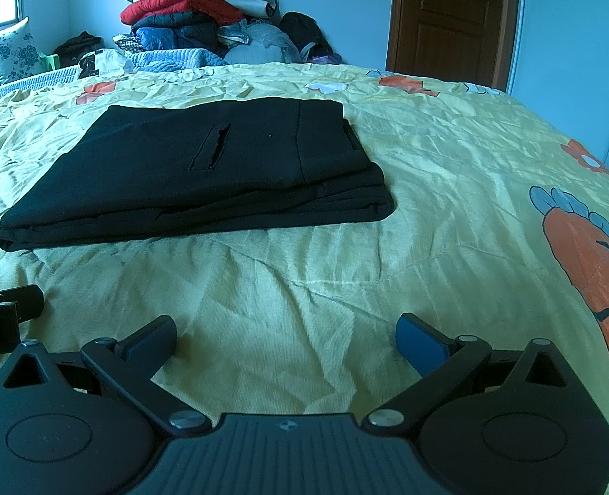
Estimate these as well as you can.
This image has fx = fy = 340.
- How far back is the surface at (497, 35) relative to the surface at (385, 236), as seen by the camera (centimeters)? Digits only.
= 153.5
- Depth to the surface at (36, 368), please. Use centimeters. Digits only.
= 6.4
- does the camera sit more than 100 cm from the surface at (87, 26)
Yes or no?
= Yes.
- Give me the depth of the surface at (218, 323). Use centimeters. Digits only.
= 14.5
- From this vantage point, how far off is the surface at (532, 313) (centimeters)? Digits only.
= 14.9
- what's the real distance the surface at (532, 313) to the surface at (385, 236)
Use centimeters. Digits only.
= 9.7
